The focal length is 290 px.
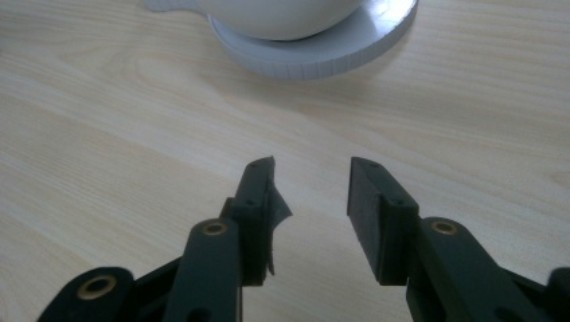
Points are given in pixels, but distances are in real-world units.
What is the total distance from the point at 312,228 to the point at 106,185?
14.5 cm

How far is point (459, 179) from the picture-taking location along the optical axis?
0.524ft

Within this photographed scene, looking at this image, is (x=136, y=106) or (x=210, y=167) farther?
(x=136, y=106)

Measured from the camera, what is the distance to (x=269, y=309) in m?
0.150

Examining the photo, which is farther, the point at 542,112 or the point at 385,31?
the point at 385,31

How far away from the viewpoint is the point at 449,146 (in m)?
0.168

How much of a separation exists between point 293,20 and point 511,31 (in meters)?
0.148

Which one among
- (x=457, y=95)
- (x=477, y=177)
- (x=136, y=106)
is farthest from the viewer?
(x=136, y=106)

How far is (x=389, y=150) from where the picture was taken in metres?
0.174

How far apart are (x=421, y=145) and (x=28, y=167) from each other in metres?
0.281

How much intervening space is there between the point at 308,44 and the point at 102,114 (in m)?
0.170

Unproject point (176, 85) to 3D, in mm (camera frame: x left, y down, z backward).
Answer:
(85, -60, -230)

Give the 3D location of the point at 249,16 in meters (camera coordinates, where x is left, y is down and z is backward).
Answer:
(0.020, -0.082, -0.165)

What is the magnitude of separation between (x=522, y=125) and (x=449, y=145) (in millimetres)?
42

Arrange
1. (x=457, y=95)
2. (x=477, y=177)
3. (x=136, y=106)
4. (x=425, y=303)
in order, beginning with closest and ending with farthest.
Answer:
1. (x=425, y=303)
2. (x=477, y=177)
3. (x=457, y=95)
4. (x=136, y=106)

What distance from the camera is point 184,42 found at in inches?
9.83

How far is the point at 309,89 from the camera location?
20.4 cm

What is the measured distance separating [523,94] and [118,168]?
0.266 meters

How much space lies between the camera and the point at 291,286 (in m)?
0.153

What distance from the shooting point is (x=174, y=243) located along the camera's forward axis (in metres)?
0.174

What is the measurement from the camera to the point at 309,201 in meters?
0.170

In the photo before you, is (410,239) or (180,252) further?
(180,252)

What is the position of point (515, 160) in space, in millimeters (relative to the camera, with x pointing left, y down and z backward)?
(-126, 0, -159)
